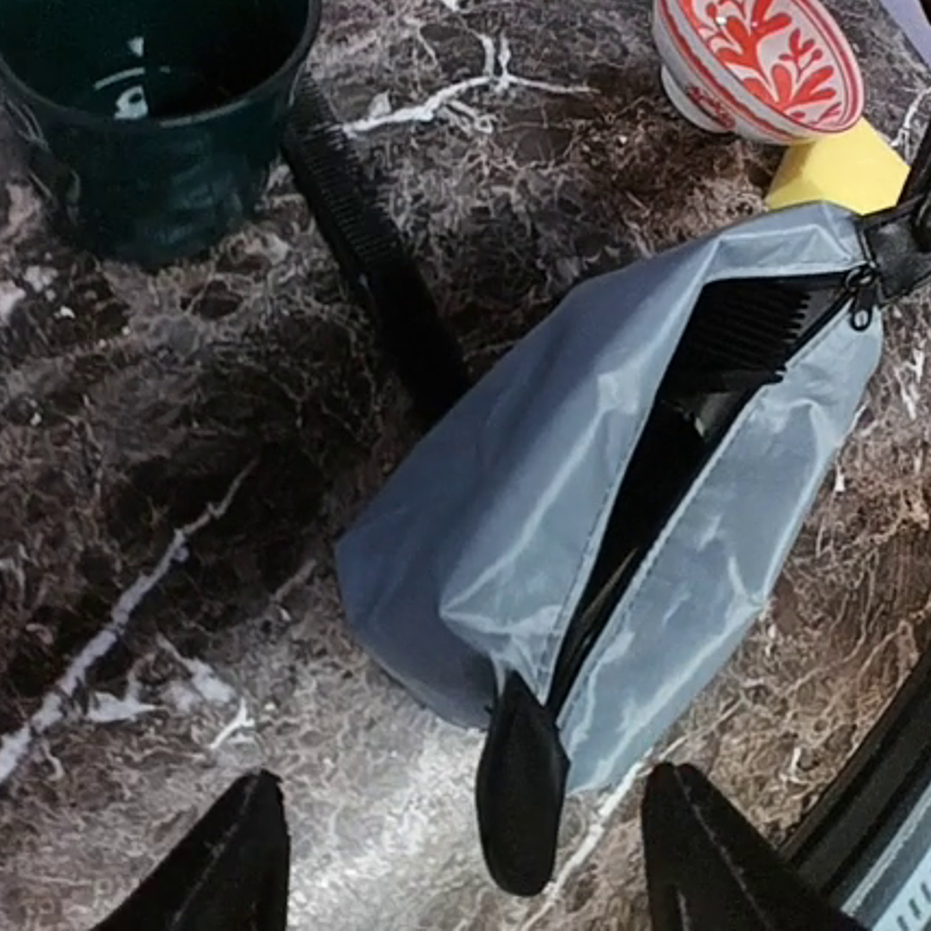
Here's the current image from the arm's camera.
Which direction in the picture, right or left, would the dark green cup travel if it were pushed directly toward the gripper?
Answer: Right
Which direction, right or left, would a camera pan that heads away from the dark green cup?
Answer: Right
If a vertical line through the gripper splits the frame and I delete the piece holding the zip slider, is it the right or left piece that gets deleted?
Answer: Right
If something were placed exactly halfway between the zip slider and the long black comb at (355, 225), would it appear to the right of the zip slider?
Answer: No
